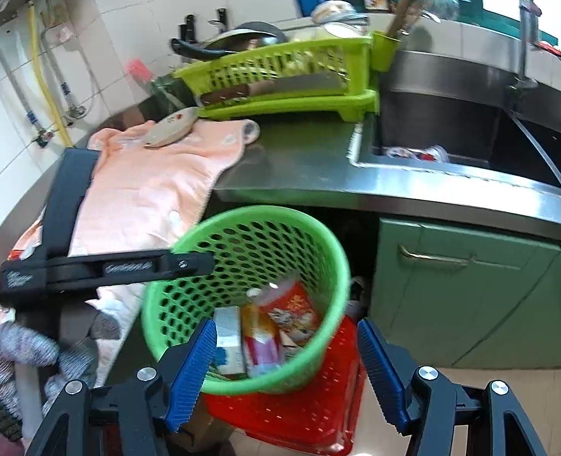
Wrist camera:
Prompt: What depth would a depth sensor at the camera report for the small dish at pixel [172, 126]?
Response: 67.1cm

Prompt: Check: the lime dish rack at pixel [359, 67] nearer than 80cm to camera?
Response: yes

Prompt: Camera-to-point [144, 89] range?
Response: 69.6cm

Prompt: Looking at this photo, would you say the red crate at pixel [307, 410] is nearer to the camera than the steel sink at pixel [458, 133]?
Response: yes

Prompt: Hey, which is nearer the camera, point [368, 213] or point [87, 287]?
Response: point [87, 287]

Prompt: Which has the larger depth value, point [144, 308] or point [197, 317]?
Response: point [197, 317]

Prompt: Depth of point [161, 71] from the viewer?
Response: 68.8cm

